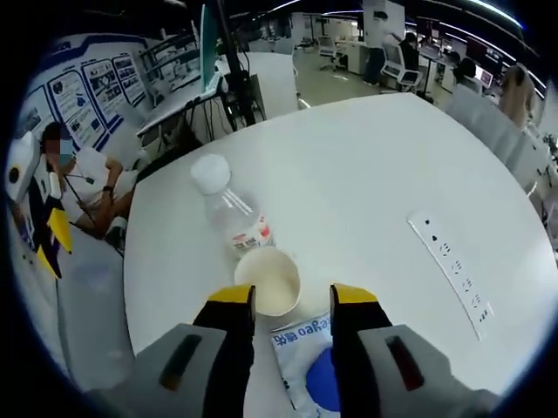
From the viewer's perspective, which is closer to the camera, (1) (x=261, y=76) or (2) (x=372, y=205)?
(2) (x=372, y=205)

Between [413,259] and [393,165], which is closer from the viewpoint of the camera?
[413,259]

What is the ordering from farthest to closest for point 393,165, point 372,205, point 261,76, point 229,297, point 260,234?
point 261,76, point 393,165, point 372,205, point 260,234, point 229,297

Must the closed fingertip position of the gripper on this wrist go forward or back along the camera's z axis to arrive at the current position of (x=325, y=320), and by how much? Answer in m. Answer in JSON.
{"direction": "forward", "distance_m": 0.057}

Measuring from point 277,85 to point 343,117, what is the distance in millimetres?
1521

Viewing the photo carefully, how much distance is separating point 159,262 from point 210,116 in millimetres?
1656

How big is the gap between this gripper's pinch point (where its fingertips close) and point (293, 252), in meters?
0.143

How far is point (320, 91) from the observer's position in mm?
2534

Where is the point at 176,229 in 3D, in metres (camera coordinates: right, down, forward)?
(-0.228, 0.054, 0.320)

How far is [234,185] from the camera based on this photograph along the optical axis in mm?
370

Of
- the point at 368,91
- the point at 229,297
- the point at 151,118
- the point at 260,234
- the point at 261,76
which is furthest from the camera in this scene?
the point at 368,91

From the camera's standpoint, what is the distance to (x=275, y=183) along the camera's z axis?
0.358m

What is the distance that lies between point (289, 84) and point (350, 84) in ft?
5.729

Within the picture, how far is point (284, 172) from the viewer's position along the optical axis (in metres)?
0.372

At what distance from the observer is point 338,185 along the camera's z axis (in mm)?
335

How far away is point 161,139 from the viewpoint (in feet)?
5.184

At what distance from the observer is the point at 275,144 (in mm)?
436

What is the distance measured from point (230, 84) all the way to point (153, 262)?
1.786ft

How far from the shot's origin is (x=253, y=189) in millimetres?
355

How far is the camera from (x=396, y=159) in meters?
0.359

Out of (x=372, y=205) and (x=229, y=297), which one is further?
(x=372, y=205)

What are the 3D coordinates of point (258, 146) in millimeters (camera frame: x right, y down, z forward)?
(-76, -140, 441)

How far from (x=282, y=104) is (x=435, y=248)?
200.3 centimetres

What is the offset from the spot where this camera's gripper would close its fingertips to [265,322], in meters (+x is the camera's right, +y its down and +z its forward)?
(-0.043, 0.107, 0.081)

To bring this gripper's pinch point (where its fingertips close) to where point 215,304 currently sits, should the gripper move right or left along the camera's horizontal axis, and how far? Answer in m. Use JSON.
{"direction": "left", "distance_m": 0.048}

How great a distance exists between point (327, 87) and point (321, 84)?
235 mm

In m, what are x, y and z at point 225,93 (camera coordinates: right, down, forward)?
(-0.178, -0.306, 0.428)
